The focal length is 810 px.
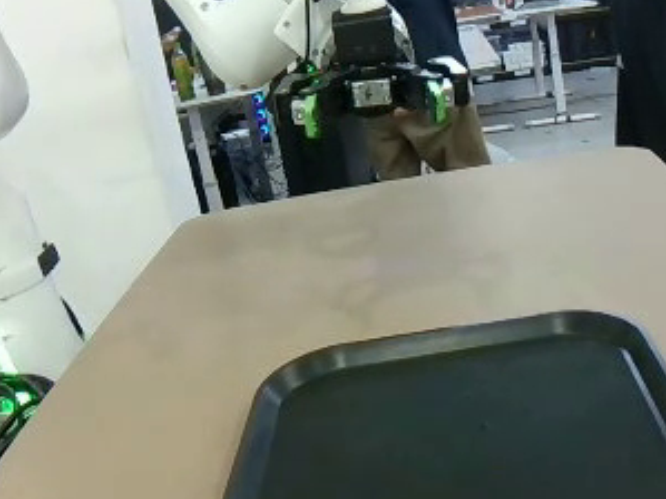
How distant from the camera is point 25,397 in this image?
0.811 metres

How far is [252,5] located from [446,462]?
1.576ft

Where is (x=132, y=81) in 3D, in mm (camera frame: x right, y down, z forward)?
(-472, -390, 1810)

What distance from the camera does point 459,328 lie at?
0.566 meters

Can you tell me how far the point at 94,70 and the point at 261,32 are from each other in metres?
1.196

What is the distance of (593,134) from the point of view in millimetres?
4250

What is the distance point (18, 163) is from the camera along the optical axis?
189.8 centimetres

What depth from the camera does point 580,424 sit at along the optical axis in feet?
1.464

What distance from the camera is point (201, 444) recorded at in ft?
1.695

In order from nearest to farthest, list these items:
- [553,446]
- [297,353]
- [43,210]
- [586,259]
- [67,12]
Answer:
[553,446]
[297,353]
[586,259]
[67,12]
[43,210]

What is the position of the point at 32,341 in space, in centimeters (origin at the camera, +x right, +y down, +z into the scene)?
(-33.8, 10.1, 85.2)

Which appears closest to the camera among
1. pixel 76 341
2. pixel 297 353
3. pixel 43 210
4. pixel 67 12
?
pixel 297 353

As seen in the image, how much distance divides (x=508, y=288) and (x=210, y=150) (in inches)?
110.42

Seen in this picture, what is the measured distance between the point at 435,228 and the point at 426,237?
1.9 cm

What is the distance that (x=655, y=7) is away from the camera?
2.514 metres

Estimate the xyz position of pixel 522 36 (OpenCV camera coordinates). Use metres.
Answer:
(1.273, -1.461, 5.230)

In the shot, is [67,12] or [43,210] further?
[43,210]

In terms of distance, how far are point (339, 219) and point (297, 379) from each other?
35.1cm

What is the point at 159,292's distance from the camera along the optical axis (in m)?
0.785

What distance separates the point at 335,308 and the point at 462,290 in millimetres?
107

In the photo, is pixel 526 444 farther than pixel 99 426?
No

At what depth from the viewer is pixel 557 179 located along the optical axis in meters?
0.875

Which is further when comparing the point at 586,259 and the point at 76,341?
the point at 76,341
